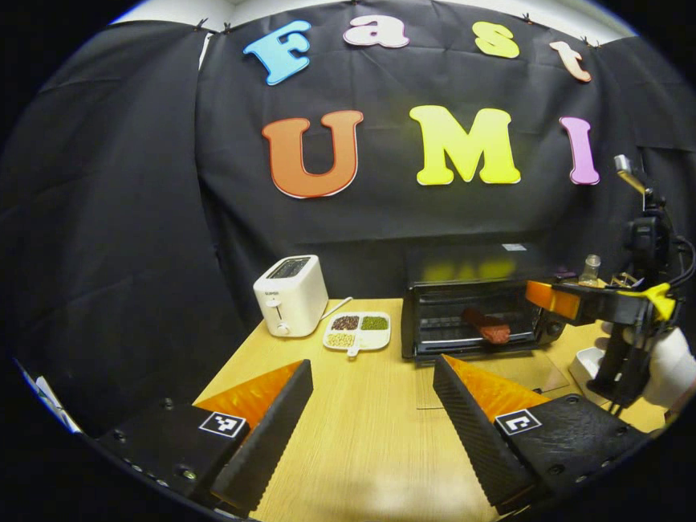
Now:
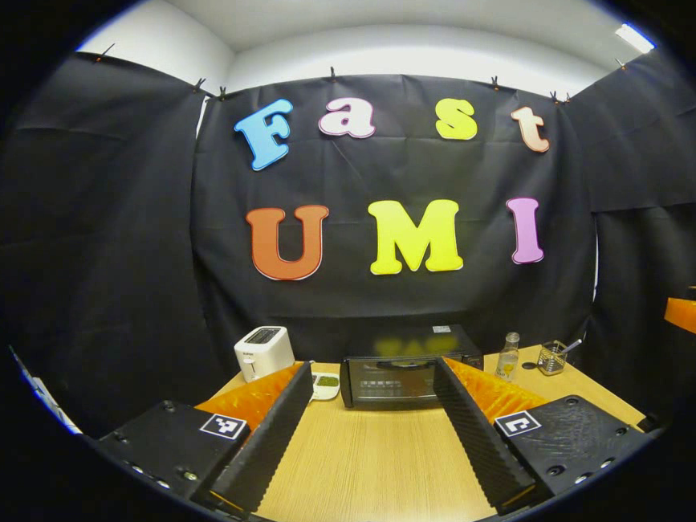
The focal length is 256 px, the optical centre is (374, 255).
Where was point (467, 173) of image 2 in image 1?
[515, 88]
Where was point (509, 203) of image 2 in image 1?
[562, 120]
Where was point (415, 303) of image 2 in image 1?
[469, 221]
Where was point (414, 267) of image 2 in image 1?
[467, 178]
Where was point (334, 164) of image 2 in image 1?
[365, 71]
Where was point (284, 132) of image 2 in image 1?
[303, 47]
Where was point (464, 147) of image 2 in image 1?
[508, 64]
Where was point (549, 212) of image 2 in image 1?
[600, 138]
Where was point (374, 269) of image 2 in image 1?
[421, 178]
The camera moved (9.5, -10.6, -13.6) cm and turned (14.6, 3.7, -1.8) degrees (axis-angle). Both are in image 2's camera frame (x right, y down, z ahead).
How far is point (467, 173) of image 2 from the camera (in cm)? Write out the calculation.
Same point in image 1: (515, 88)
Lens distortion: too large to triangulate
Depth ~ 90.0 cm
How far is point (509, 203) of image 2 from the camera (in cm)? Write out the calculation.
Same point in image 1: (562, 120)
Lens distortion: too large to triangulate
Depth ~ 87.8 cm
